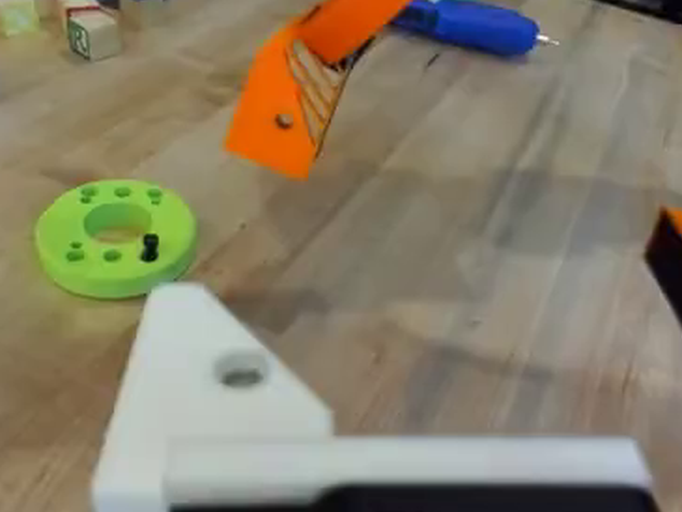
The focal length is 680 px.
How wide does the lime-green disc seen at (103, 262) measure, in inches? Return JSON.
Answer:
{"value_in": 3}
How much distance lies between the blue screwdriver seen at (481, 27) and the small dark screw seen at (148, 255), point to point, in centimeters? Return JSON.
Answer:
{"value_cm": 45}
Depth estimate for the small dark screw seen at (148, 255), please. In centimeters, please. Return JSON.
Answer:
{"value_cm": 37}
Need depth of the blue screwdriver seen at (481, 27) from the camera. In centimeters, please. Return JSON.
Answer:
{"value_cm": 68}
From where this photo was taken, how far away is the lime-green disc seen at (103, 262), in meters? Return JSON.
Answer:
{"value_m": 0.37}
